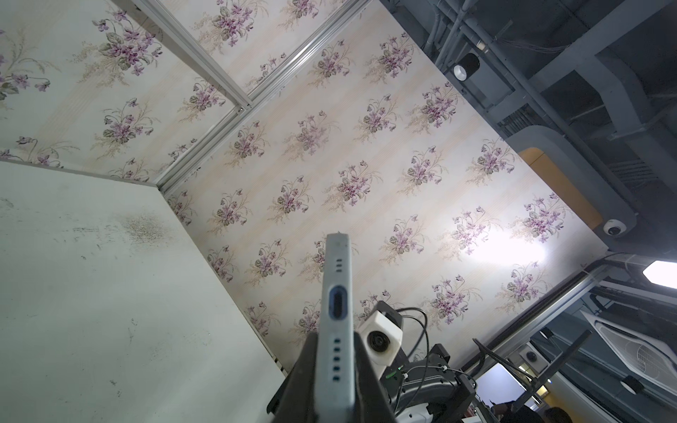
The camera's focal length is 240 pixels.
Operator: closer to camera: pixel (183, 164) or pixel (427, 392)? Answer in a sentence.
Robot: Pixel (427, 392) is nearer the lens.
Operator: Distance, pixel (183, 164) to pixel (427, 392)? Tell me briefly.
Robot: Somewhere around 89.3 cm.
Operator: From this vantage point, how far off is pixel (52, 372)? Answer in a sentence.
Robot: The depth is 31.4 cm.
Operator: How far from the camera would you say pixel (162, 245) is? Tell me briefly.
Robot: Depth: 61.9 cm.
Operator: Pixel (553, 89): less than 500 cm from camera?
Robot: yes
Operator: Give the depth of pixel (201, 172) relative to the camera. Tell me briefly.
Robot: Somewhere near 83.0 cm.
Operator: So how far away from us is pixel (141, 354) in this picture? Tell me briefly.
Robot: Approximately 41.3 cm.
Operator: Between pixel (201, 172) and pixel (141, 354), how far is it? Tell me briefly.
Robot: About 56.3 cm, straight-line.
